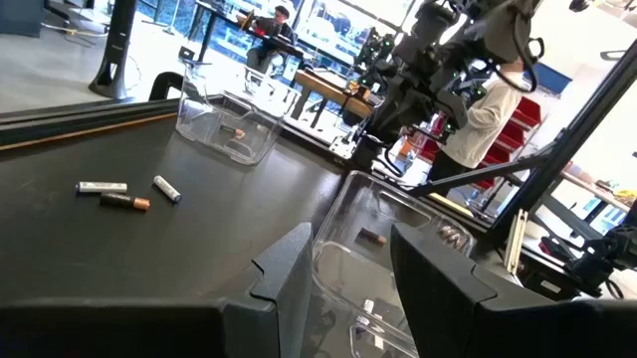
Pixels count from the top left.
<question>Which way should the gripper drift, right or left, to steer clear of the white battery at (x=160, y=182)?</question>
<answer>right</answer>
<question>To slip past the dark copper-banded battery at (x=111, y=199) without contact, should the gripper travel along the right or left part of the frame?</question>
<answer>right</answer>
